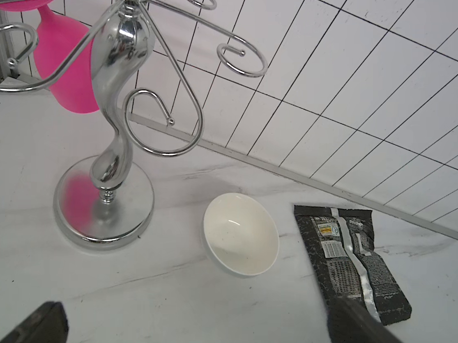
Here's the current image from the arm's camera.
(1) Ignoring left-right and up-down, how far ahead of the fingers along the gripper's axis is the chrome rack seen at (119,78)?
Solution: 18.6 centimeters or so.
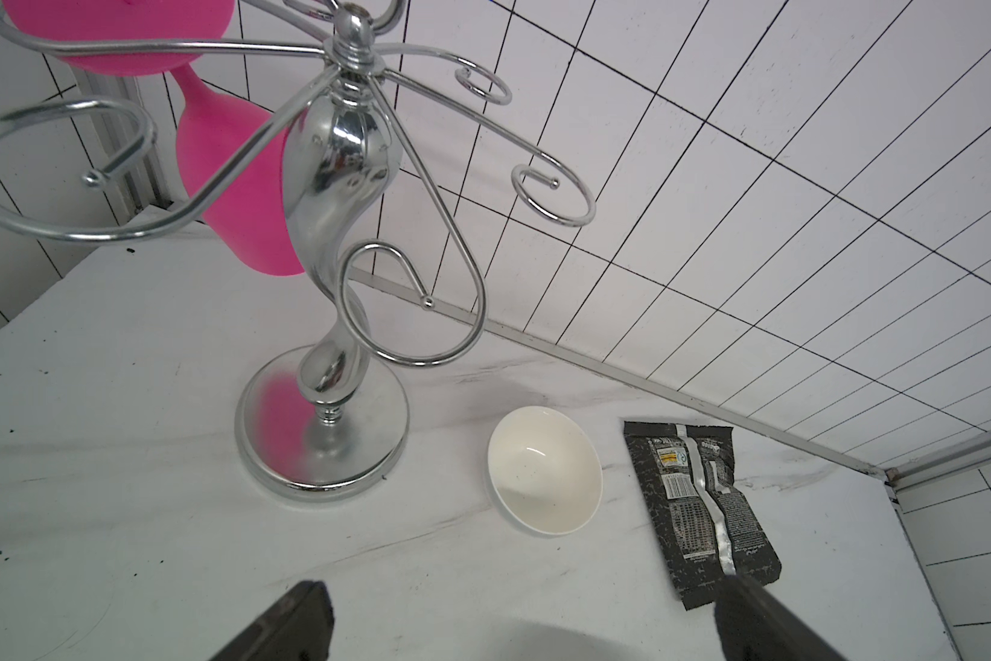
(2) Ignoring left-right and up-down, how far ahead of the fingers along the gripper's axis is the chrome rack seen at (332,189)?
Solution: 14.7 centimeters or so.
